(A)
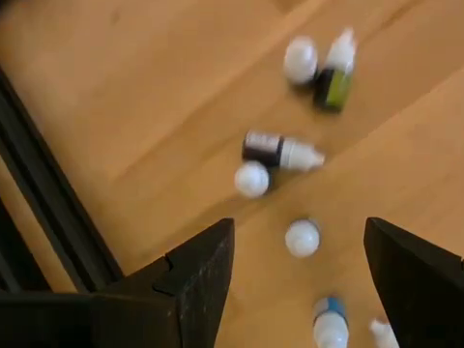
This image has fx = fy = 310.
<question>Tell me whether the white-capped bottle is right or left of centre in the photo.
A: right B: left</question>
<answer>A</answer>
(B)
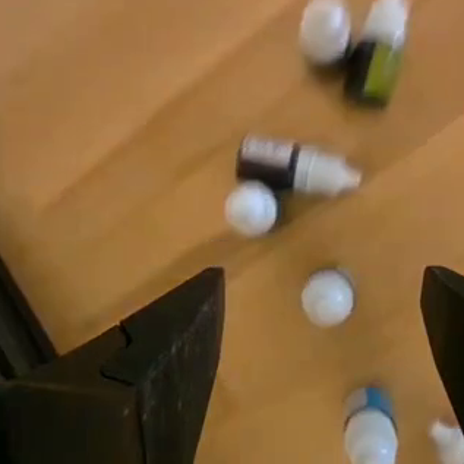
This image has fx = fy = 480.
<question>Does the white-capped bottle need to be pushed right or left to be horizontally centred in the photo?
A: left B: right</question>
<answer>A</answer>
